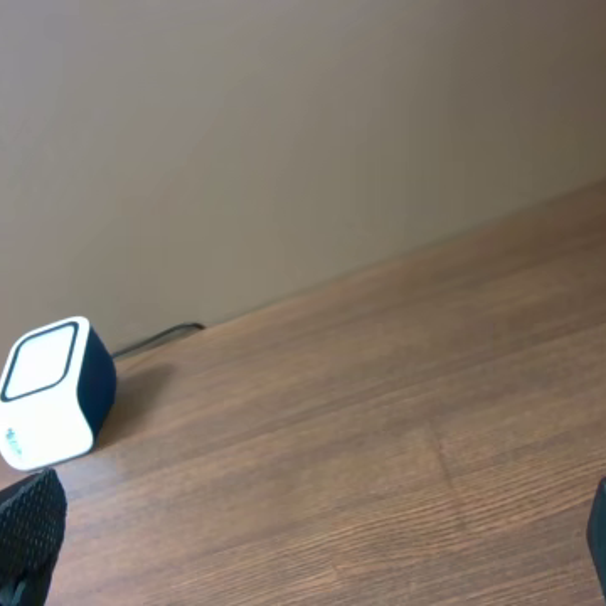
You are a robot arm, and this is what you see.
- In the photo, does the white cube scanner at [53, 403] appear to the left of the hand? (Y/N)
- Y
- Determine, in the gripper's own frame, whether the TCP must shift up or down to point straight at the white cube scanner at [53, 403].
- down
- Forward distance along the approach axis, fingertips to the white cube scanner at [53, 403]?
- 31.6 cm
